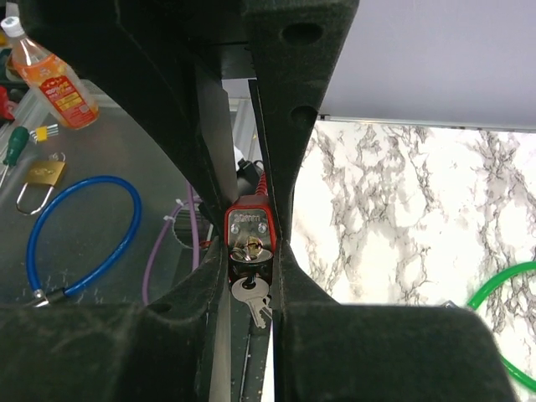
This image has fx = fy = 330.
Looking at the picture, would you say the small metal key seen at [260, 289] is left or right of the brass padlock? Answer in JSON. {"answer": "right"}
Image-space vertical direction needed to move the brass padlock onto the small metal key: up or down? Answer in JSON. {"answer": "down"}
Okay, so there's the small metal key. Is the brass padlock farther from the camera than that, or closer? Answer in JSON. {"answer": "farther"}
